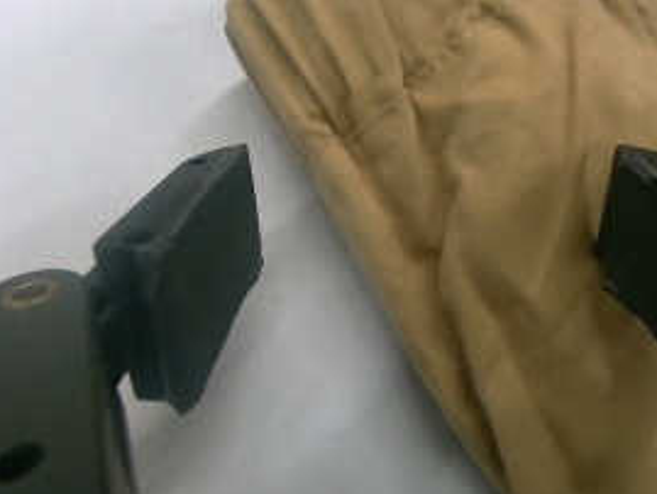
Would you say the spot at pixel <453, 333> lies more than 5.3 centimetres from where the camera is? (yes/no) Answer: yes
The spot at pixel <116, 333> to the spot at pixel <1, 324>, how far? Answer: 1.3 centimetres
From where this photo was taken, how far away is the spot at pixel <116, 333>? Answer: 7.4 centimetres
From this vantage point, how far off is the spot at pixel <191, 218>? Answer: 8.2 centimetres
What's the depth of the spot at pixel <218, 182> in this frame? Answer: 9.1 centimetres
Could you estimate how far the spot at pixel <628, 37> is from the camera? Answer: 10.5 centimetres
